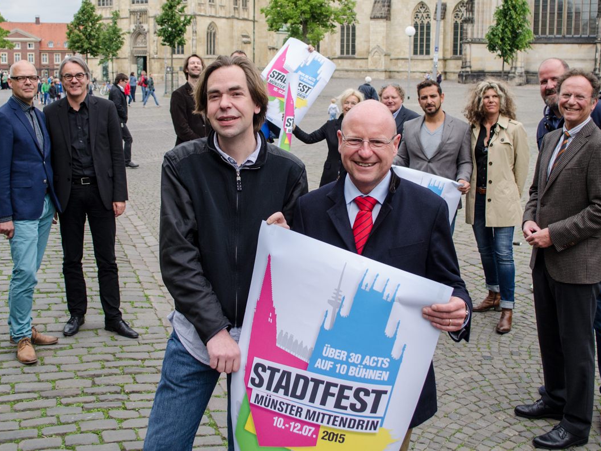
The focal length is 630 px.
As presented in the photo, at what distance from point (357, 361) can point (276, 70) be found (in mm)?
5383

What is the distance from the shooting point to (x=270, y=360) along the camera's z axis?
2.35 meters

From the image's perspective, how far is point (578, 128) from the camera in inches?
147

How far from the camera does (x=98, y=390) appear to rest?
433cm

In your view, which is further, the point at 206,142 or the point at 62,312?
the point at 62,312

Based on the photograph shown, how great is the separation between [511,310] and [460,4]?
5703 centimetres

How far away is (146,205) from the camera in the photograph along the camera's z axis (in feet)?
36.2

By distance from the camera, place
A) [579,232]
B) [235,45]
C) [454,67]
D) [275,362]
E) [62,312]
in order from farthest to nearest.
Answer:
[235,45] → [454,67] → [62,312] → [579,232] → [275,362]

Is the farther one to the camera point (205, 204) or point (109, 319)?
point (109, 319)

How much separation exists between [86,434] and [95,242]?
6.97 ft

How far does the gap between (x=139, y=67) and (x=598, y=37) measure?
5004 cm

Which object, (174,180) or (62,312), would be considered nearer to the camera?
(174,180)

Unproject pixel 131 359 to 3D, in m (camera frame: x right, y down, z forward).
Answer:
(-1.31, 1.04, 4.91)

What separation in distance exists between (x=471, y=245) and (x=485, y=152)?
3.00 m

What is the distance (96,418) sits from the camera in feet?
13.0

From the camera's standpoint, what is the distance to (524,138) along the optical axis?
18.9 feet

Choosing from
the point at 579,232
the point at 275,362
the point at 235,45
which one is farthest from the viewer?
the point at 235,45

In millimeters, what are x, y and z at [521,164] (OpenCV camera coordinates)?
(2059, -571, 5812)

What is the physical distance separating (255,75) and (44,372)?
122 inches

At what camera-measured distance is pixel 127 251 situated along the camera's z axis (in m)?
8.21

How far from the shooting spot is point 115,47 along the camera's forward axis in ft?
218

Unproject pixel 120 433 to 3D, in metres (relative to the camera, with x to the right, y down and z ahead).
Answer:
(-1.08, 1.24, 3.78)

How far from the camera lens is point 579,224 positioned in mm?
3645
